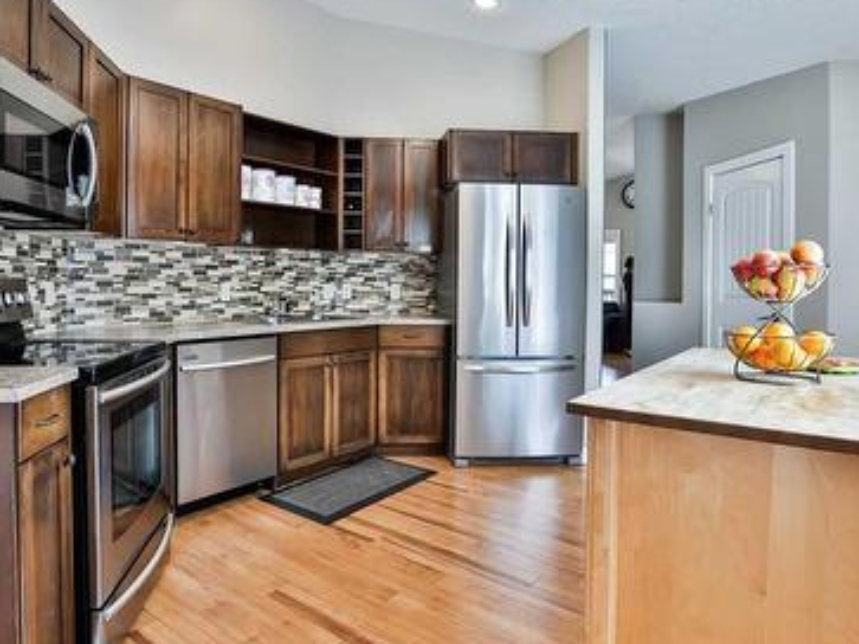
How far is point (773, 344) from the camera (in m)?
1.499
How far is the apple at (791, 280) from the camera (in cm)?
150.9
